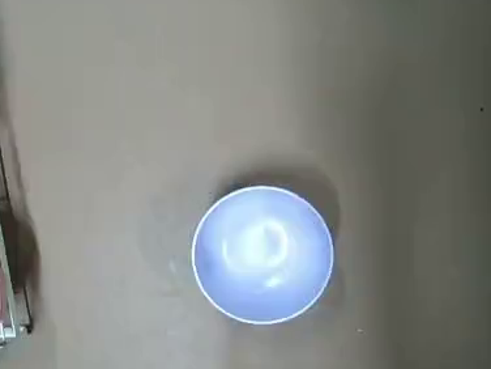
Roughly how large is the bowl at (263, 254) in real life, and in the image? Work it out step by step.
True size ≈ 14.3 cm
Opposite edges: (192, 255), (333, 255)
Size in the image = 333 - 192 = 141 px
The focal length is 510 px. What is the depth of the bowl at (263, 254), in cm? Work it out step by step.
Depth = focal length * true size / size in the image = 510 * 14.3 / 141 = 51.7 cm
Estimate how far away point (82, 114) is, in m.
0.53
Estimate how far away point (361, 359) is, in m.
0.56
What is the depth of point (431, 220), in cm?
52.0
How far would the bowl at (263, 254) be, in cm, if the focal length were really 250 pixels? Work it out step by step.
Depth = focal length * true size / size in the image = 250 * 14.3 / 141 = 25.4 cm
